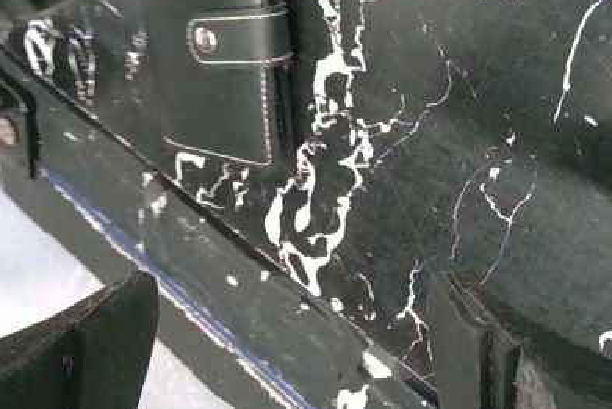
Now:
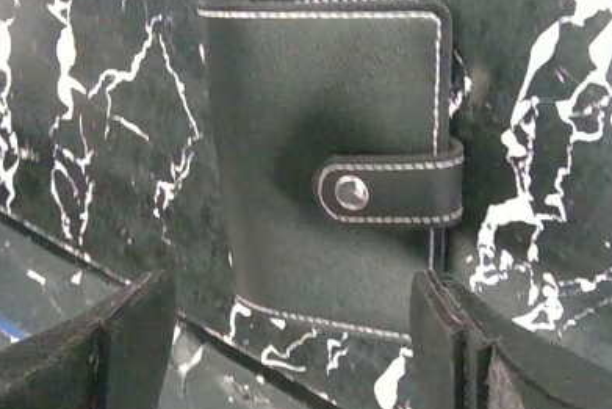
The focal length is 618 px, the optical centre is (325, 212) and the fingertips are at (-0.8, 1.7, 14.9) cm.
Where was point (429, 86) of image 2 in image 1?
out of view
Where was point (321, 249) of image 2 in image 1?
[203, 92]
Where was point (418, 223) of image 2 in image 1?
[250, 64]
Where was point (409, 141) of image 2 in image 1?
[241, 0]
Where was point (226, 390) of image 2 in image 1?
[182, 231]
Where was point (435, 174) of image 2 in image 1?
[256, 23]
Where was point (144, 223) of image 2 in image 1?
[123, 86]
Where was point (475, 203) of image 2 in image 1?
[308, 58]
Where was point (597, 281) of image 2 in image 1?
[390, 123]
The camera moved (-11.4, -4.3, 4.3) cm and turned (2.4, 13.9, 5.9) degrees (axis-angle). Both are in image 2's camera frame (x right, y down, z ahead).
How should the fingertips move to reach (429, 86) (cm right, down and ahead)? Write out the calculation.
Match in image 1: out of view, so can't triangulate
Estimated depth ~ 16.2 cm
Right of the camera = (x - centre x) * depth / focal length = (429 - 325) * 16.2 / 618 = 2.7 cm
Down from the camera = (y - centre y) * depth / focal length = (86 - 212) * 16.2 / 618 = -3.3 cm
Offset = (right, down, depth) - fingertips = (2.7, -3.3, 16.2) - (-0.8, 1.7, 14.9) = (3.5, -5.0, 1.3) cm
Between the fingers? no
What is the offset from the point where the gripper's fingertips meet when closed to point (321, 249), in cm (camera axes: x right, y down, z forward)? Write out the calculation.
Match in image 1: (203, 92)
Lens distortion: small
Corrected for the turn = (203, 92) rotated by (-2.4, -13.9, -5.9) degrees = (26, 132)
Disparity in x = 26 - 321 = -295 px
Pixels from centre = 26 - 325 = -299 px
Depth = (focal length * move right - pixels from centre * move ahead) / disparity = (618 * (-11.4) - (-299) * 4.3) / (-295) = (-7045.2 - (-1285.7)) / (-295) = -5759.5 / (-295) = 19.5 cm
Right of the camera = (x - centre x) * depth / focal length = (321 - 325) * 19.5 / 618 = -0.1 cm
Down from the camera = (y - centre y) * depth / focal length = (249 - 212) * 19.5 / 618 = 1.2 cm
Offset = (right, down, depth) - fingertips = (-0.1, 1.2, 19.5) - (-0.8, 1.7, 14.9) = (0.7, -0.5, 4.6) cm
Between the fingers? no
